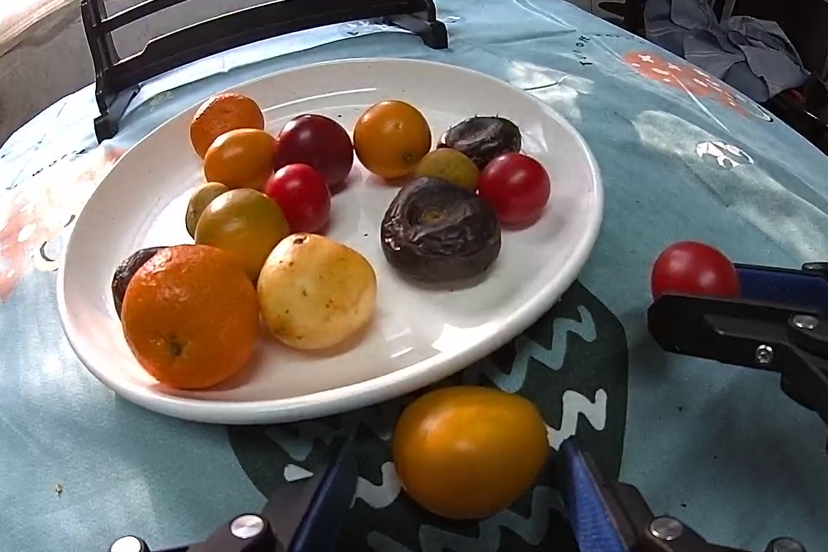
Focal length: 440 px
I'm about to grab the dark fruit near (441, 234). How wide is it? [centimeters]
I'd estimate 4.4 cm.

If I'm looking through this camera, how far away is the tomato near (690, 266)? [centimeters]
11.6 cm.

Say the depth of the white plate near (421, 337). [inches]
I'd estimate 5.8 in.

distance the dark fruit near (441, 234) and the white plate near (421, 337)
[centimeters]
Around 3.7 cm, point to point.

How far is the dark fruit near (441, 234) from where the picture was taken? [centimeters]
Depth: 15.1 cm.

